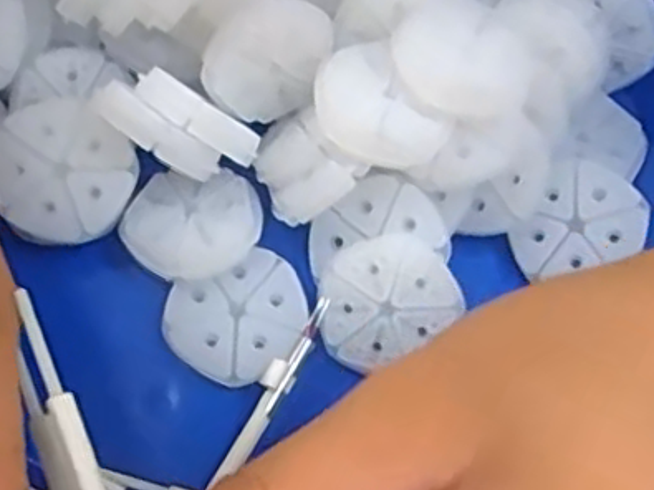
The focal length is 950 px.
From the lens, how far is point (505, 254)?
27.8 cm

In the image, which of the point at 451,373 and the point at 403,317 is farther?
the point at 403,317

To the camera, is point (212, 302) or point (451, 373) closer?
point (451, 373)

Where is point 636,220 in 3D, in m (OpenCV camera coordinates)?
(0.087, -0.007, 0.268)

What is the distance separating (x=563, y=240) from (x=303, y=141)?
8.0 centimetres

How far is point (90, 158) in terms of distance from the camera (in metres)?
0.26

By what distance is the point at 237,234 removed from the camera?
261mm

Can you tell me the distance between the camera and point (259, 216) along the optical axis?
26.4 cm

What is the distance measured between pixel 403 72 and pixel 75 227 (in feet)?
0.32

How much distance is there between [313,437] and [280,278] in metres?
0.10

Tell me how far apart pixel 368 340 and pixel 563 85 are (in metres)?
0.09

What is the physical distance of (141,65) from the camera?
0.28m

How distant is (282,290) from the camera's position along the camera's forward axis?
0.865 feet

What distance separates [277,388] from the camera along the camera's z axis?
0.25 metres

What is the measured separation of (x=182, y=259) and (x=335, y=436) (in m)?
0.11

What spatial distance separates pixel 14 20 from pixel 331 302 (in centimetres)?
12.1

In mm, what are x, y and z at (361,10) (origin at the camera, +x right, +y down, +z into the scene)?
(10, -67, 270)

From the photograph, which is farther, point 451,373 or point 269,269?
point 269,269

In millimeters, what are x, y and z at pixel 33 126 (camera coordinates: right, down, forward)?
(-80, -32, 257)

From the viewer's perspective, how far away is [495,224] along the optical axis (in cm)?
27.4

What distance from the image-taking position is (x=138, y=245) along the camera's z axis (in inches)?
10.27
